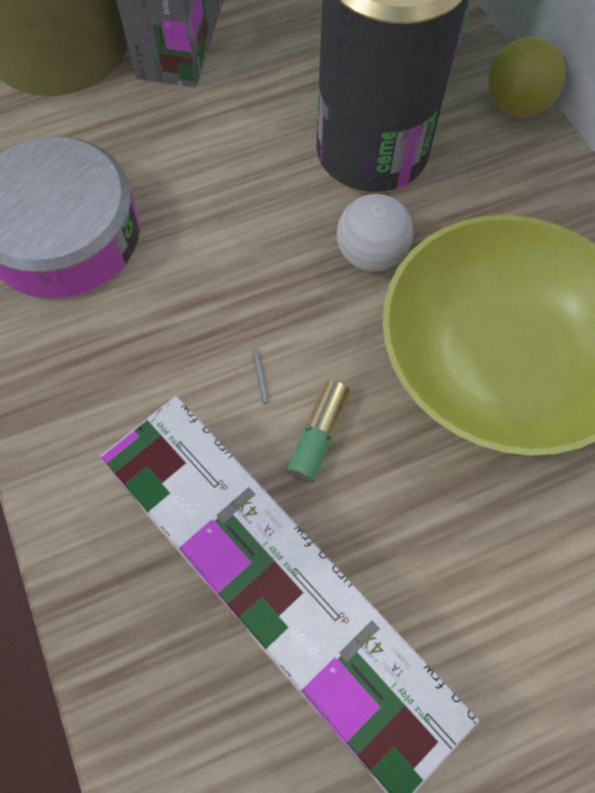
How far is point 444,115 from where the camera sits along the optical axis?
0.450 m

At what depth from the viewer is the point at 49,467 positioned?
1.191 feet

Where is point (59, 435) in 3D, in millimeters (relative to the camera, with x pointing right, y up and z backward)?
(-118, -19, -369)

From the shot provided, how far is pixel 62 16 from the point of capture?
409mm

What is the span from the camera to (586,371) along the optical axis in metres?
0.376

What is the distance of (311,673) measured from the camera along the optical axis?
0.952 feet

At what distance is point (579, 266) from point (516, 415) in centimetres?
8.5

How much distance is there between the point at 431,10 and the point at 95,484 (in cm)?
26.1

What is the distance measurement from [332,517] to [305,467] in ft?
0.092

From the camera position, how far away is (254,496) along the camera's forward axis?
0.317 m

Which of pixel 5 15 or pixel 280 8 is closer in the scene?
pixel 5 15

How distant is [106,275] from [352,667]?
0.232 m

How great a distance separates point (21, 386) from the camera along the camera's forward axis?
380 millimetres

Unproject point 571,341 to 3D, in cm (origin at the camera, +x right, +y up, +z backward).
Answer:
(14.1, 2.8, -38.6)

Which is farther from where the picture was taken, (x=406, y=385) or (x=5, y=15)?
(x=5, y=15)

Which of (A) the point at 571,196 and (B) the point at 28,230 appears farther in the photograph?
(A) the point at 571,196

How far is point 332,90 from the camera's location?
0.371 meters
